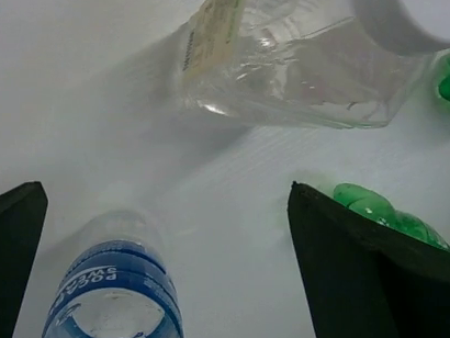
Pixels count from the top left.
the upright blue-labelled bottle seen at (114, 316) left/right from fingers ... Left: 0.8 inches.
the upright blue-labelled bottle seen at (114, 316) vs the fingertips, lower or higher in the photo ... Lower.
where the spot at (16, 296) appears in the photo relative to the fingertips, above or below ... Below.
